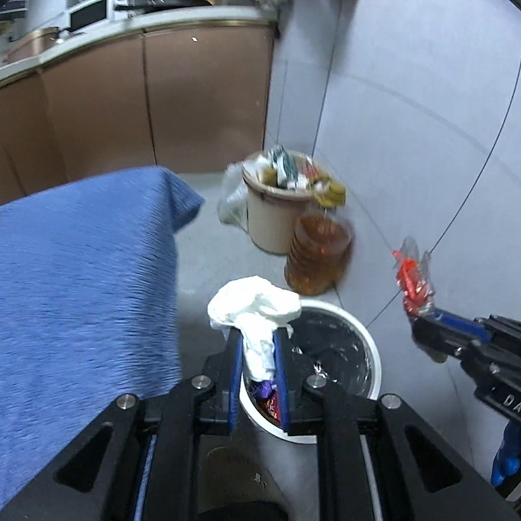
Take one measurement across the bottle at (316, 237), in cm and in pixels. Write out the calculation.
True size ~ 15.4 cm
Opposite edges: (294, 231), (350, 246)
Size in the image = sqrt((350 - 294)**2 + (246 - 231)**2) = 58 px
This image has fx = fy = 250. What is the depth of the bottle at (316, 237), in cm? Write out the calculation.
Depth = focal length * true size / size in the image = 250 * 15.4 / 58 = 66.4 cm
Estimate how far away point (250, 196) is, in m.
0.722
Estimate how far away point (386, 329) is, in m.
0.515
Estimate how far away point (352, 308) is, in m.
0.682
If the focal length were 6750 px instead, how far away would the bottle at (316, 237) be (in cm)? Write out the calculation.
Depth = focal length * true size / size in the image = 6750 * 15.4 / 58 = 1792.2 cm
